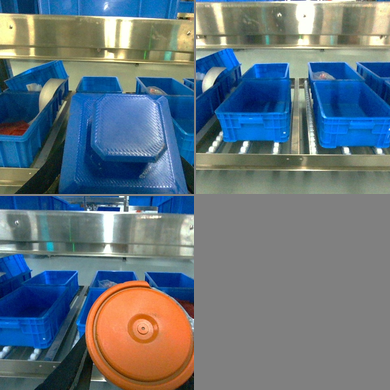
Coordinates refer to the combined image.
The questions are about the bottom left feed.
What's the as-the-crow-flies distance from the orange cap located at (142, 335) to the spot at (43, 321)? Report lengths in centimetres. 68.6cm.
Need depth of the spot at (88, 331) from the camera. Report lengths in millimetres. 68mm.
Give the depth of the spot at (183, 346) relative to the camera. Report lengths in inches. 2.4in.
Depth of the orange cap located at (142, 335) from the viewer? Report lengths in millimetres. 65mm.
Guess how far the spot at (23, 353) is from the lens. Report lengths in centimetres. 75.6cm.
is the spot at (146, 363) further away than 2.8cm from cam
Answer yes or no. Yes.
